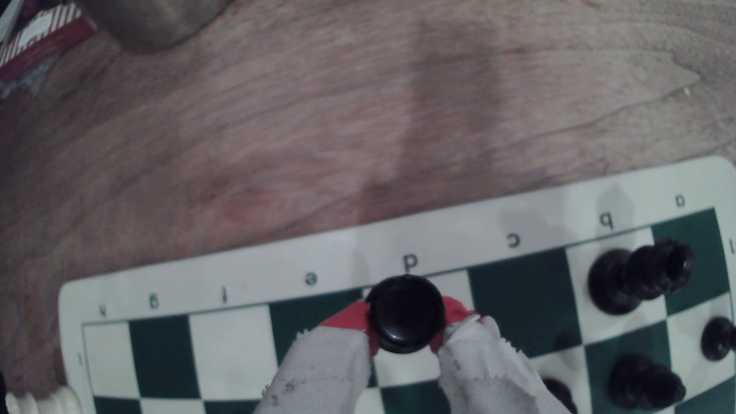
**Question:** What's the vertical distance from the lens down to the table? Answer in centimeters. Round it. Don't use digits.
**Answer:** Seventeen centimetres.

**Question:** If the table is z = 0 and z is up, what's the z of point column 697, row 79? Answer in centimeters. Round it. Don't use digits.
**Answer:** Zero centimetres.

